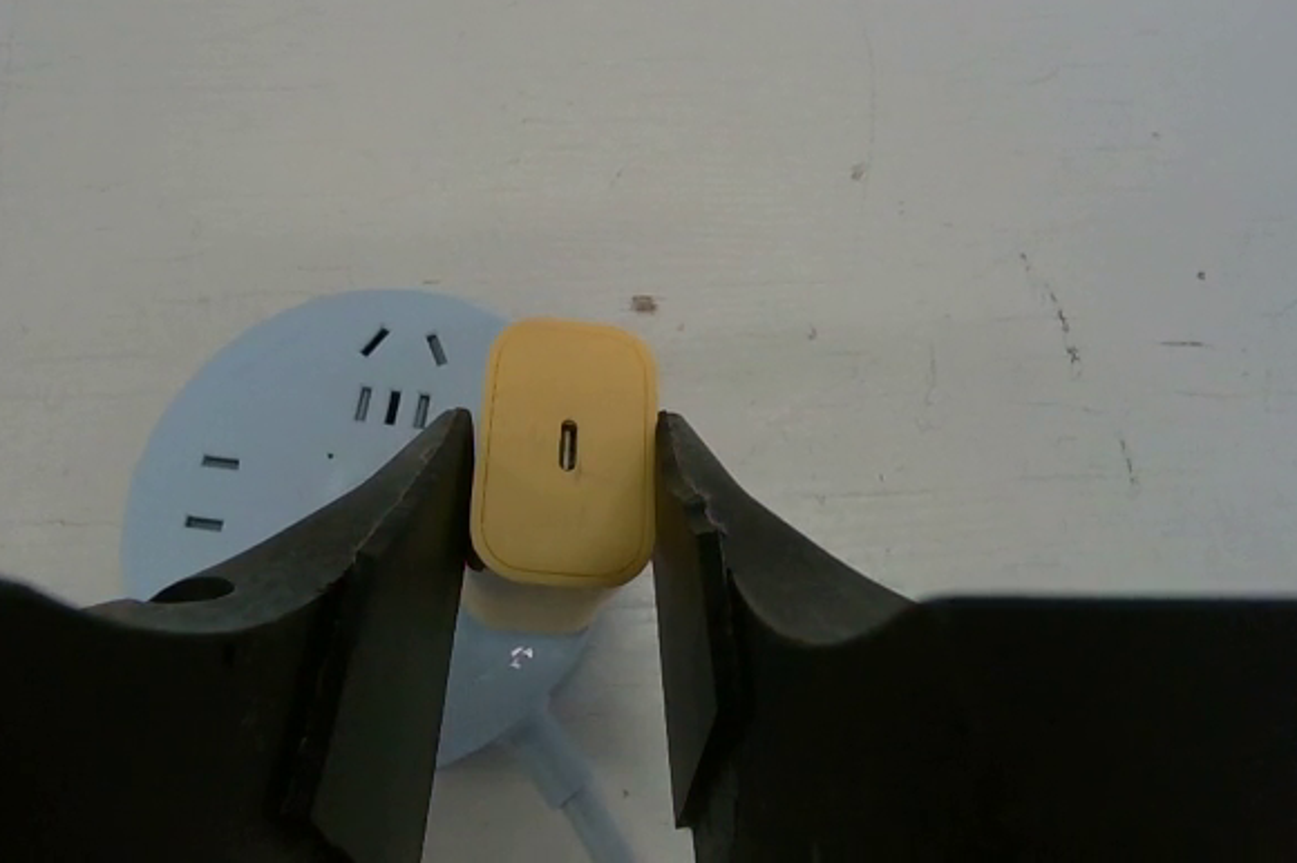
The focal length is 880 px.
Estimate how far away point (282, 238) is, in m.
0.229
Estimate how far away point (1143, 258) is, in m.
0.238
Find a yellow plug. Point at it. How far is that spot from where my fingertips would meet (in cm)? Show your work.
Where the fingertips would meet: at (560, 437), depth ≈ 14.9 cm
Yellow plug: at (564, 484), depth ≈ 12.9 cm
Ahead = object depth - fingertip depth = 12.9 - 14.9 = -2.0 cm
Right of the fingertips ≈ 0.1 cm
Down from the fingertips ≈ 0.5 cm
Distance = √(ahead² + right² + down²) = √((-2.0)² + 0.1² + 0.5²) = 2.1 cm
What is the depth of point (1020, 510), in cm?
21.2
